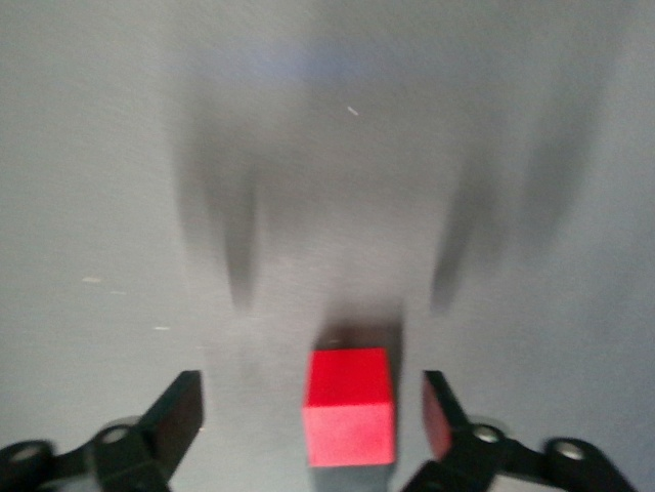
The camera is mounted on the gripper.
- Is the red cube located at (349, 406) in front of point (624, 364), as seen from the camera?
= yes
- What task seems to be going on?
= The gripper seems to be lining up to pick up a red cube, or has just released it.
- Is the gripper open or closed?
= It's open.
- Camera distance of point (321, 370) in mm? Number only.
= 170
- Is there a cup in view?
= No, there is no cup in view.
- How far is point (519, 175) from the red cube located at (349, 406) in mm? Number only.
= 110
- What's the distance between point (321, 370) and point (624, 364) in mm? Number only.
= 142
